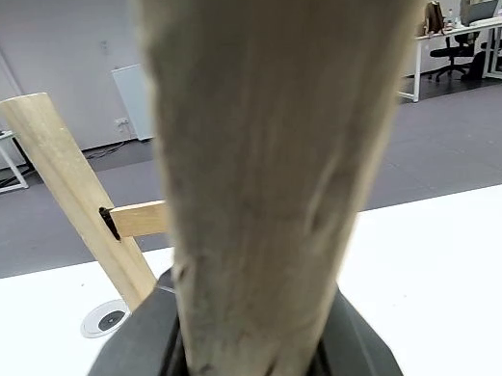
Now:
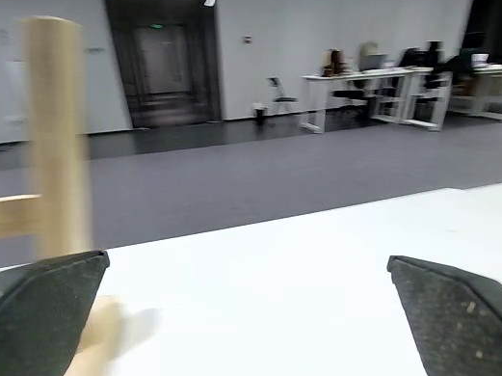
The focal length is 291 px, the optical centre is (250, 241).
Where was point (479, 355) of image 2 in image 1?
on the gripper
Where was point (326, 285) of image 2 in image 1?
[445, 273]
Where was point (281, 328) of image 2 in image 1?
[396, 315]
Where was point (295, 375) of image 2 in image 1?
[416, 363]
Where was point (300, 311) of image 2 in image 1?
[416, 299]
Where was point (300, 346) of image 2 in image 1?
[419, 335]
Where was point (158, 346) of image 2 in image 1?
hidden
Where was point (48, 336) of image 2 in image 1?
on the gripper
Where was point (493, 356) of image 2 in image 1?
on the gripper
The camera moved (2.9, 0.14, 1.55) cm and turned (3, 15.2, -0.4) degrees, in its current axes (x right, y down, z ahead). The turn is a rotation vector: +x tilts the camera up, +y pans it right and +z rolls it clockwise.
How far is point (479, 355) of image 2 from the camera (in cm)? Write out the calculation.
In image 1: it moves with the camera, so can't triangulate
Estimated depth ≈ 6.7 cm
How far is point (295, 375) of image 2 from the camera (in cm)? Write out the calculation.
In image 1: (416, 363)
Lens distortion: small
Without the rotation = (416, 363) rotated by (-3, -15.2, 0.4) degrees = (327, 368)
Disparity in x = 327 − 295 = 32 px
Pixels from centre = 327 − 250 = 77 px
Depth = (focal length × move right − pixels from centre × move ahead) ÷ disparity = (291 × 2.9 − 77 × 1.55) ÷ 32 = (843.9 − 119.35) ÷ 32 = 724.55 ÷ 32 = 22.6 cm
